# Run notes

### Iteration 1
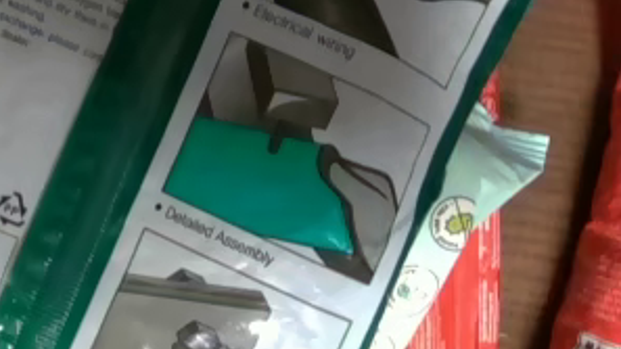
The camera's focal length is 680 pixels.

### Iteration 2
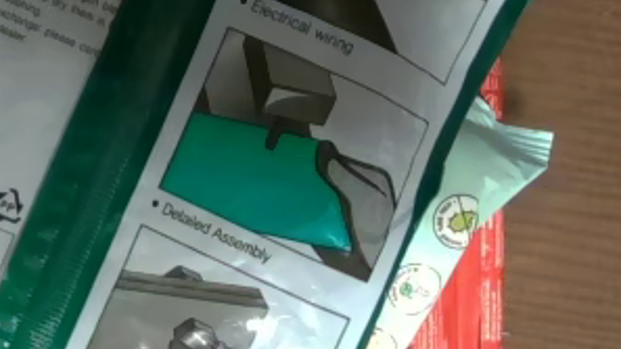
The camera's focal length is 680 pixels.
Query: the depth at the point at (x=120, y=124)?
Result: It's about 14.6 cm away.
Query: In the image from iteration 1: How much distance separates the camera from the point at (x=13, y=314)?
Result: That's 14.3 cm.
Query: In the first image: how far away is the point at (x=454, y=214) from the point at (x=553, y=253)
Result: 5.7 cm
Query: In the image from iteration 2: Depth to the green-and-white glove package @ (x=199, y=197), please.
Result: 14.7 cm, roughly.
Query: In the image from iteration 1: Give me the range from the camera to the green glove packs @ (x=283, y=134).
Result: 14.6 cm from the camera.
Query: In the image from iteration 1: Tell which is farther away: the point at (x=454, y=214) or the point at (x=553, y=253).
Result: My answer is the point at (x=553, y=253).
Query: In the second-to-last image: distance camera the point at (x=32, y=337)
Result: It's about 14.3 cm away.
